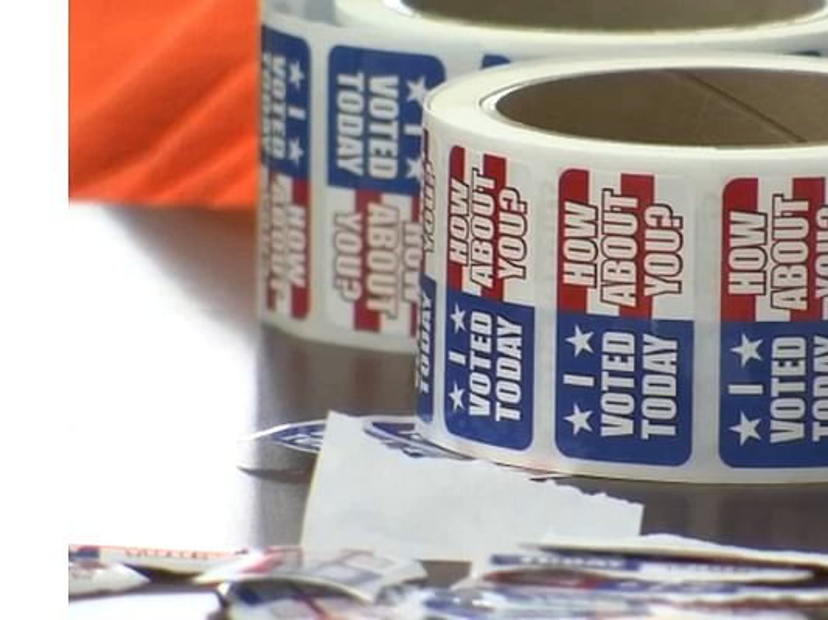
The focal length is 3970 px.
The sticker at pixel <629, 571> sits 0.580 metres from the camera.
The red white and blue sticker at pixel <488, 302> sits 0.642 metres from the camera.
Relative to the camera, the white paper scrap at pixel <702, 550> sits at a depth of 0.588 metres.
In the comparison between the surface at <101, 115> and the surface at <123, 463>, the closer to the camera is the surface at <123, 463>.
The surface at <800, 331> appears at a camera distance of 0.630 metres.
From the lens, the cardboard roll core at pixel <720, 106> is about 0.682 metres away.
